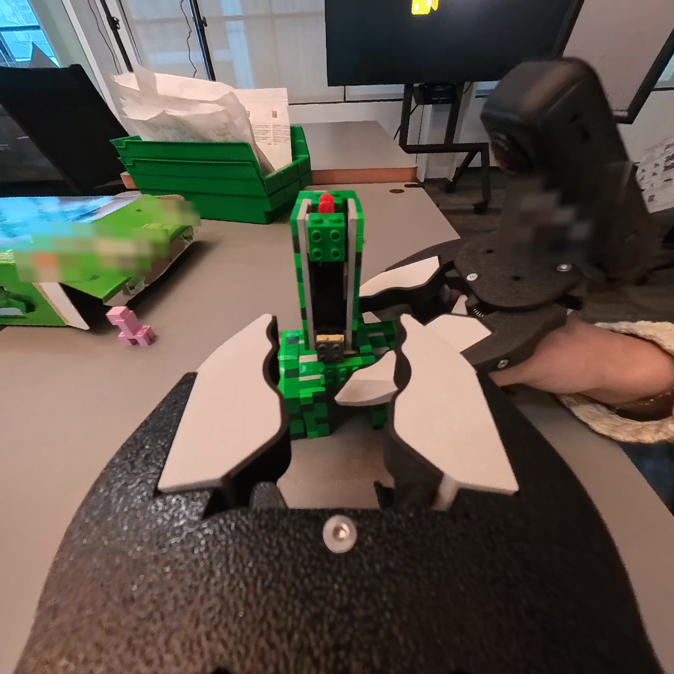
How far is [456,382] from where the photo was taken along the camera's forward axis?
88mm

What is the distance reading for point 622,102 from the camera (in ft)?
2.152

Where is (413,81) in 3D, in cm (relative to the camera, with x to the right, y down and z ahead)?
(58.2, -193.9, 214.7)

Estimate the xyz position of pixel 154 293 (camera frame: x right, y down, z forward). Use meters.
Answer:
(-0.231, -0.055, 0.358)

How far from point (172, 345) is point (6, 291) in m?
0.169

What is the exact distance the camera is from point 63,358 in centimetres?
27.4

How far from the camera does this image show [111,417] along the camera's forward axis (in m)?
0.222

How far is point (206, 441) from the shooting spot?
69mm

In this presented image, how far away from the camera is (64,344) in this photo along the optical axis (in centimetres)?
28.8

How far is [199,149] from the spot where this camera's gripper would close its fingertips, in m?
0.479

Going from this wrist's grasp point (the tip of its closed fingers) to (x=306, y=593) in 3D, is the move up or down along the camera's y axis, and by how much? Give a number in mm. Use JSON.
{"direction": "down", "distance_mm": 48}

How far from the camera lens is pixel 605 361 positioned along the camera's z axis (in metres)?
0.159

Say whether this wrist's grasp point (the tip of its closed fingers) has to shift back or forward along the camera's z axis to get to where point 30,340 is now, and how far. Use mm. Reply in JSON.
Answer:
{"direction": "forward", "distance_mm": 150}

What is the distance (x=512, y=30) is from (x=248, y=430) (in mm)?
3136

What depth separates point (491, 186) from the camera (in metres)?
3.057

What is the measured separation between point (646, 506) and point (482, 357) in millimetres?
146

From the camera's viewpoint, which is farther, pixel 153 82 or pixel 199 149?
pixel 199 149

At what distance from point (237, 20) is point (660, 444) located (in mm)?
4481

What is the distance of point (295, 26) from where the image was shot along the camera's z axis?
2.934 metres

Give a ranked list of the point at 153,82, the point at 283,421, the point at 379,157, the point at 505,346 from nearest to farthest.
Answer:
the point at 283,421
the point at 505,346
the point at 153,82
the point at 379,157

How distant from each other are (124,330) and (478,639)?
32.5 cm

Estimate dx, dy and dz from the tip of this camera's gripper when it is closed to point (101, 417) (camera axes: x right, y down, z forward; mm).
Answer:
(-186, 72, 79)

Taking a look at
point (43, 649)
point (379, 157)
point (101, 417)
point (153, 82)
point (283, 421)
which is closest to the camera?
point (43, 649)

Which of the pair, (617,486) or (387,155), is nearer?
(617,486)

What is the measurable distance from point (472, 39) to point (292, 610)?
3.066 meters

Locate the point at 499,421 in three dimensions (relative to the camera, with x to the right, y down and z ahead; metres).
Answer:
(0.043, 0.023, 0.076)
